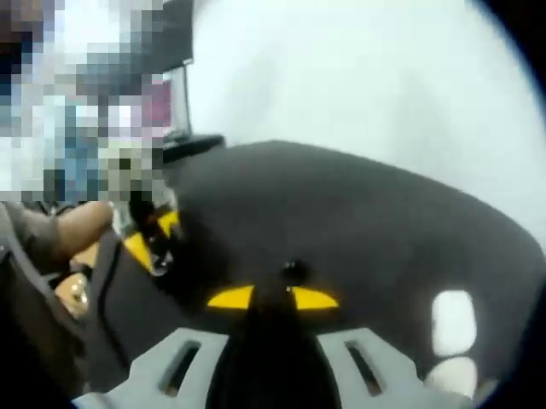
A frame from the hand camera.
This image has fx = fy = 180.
Point (319, 168) appears at a camera distance of 41.1 cm.
Of point (354, 233) and the small dark earphone seen at (294, 271), the more remote from the camera is point (354, 233).
The additional distance from the camera to point (231, 155), beyond point (168, 190), is 39.7 cm.
The actual distance between point (192, 158) and the small dark earphone seen at (294, 271) is close to 64.0 cm.
Along the camera's viewing axis, point (164, 108) is 56.1 cm out.
distance from point (225, 61) to point (168, 190) is roughly 125.2 cm
Checking point (192, 158) against point (225, 61), the one with less depth is point (192, 158).
The real-world distance between point (319, 168) and point (164, 108) is approximately 65.4 cm.
